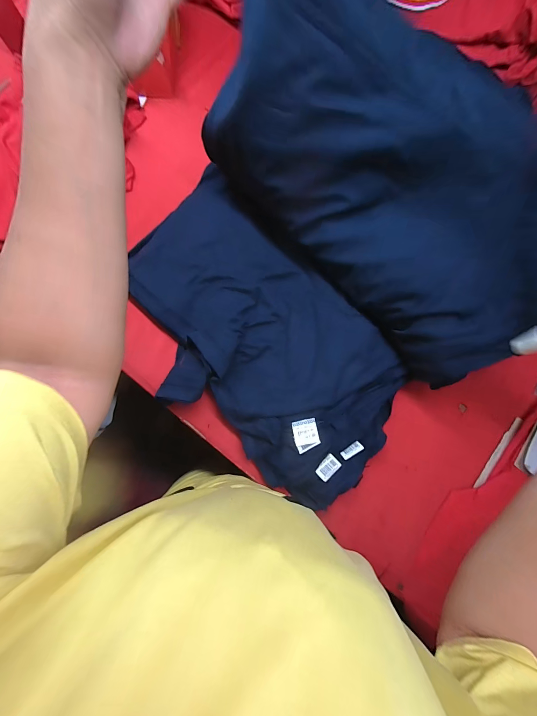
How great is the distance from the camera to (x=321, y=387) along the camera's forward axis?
0.39 m

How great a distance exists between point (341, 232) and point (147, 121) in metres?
0.48

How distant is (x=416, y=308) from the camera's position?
1.107 ft

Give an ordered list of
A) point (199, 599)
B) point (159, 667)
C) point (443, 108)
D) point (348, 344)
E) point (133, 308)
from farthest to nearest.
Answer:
point (133, 308) > point (348, 344) > point (443, 108) > point (199, 599) > point (159, 667)

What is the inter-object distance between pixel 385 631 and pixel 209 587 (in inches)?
4.85

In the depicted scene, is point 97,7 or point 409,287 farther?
point 409,287

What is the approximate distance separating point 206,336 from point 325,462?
24.5cm

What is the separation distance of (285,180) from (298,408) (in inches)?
11.61

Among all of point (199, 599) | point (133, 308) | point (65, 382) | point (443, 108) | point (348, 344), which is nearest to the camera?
point (199, 599)

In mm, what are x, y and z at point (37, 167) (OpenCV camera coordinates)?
(-141, -116, 170)

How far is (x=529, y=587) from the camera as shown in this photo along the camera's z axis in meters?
0.24

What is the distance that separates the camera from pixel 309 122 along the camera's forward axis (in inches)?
11.44

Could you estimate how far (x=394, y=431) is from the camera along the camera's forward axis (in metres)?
0.44

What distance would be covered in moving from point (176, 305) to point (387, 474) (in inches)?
16.46

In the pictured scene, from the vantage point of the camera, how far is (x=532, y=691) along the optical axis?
19.9cm

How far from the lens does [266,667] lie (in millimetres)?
159

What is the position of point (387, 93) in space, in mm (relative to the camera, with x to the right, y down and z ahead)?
(111, -247, 260)

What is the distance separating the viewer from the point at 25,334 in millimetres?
185

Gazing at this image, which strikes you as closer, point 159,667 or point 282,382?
point 159,667

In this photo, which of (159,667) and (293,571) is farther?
(293,571)

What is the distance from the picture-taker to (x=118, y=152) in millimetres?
195

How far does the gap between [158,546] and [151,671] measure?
0.06 meters

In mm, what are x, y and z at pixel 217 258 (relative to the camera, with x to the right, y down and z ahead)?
(-84, -164, 459)
